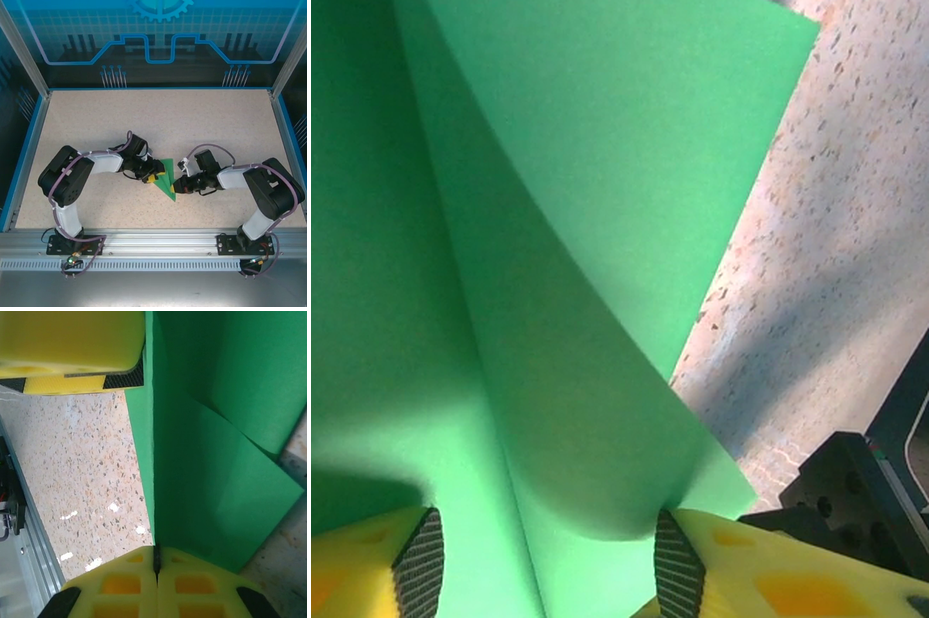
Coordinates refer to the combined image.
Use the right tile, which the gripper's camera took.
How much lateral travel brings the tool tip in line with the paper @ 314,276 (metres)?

0.026 metres to the left.

